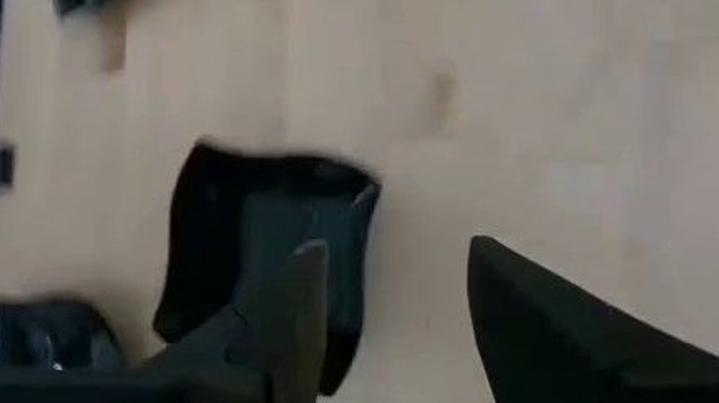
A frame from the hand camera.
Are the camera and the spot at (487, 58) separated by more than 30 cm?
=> No.
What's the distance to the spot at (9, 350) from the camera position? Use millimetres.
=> 263 mm or so.
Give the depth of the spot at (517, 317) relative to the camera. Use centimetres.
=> The spot at (517, 317) sits about 8.3 cm away.
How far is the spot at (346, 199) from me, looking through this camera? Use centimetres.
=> It's about 21.4 cm away.
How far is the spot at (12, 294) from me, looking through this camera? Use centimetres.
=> Estimated at 29.3 cm.
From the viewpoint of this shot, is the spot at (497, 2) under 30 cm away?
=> Yes.
